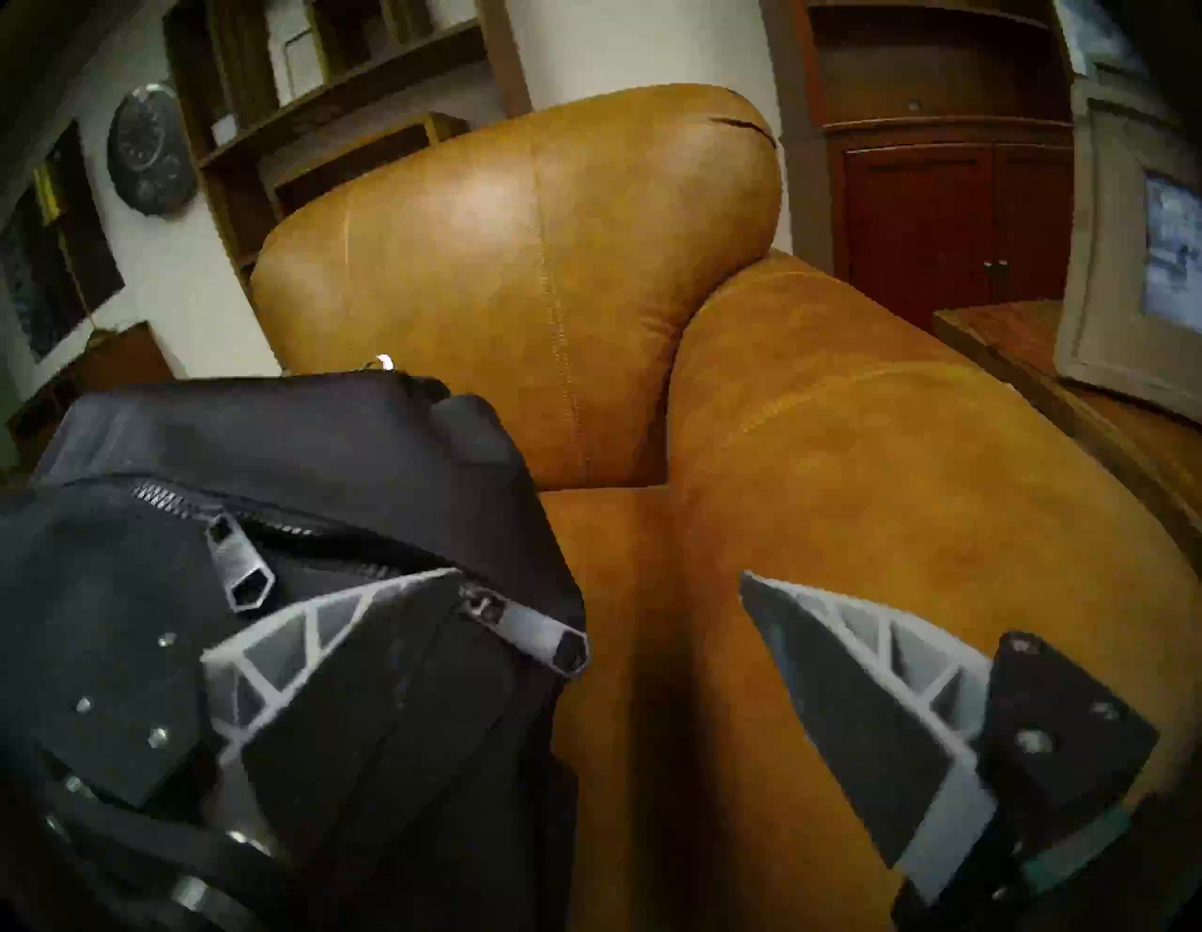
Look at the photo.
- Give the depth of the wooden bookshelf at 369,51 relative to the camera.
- The distance from the camera to the wooden bookshelf at 369,51 is 124.7 cm.
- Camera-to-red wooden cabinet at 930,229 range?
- From where the picture was taken, the red wooden cabinet at 930,229 is about 102.5 cm away.
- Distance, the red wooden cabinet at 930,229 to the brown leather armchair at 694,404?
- Between the red wooden cabinet at 930,229 and the brown leather armchair at 694,404, the distance is 112.9 cm.
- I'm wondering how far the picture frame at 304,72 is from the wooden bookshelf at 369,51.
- The estimated distance from the picture frame at 304,72 to the wooden bookshelf at 369,51 is 25.2 cm.
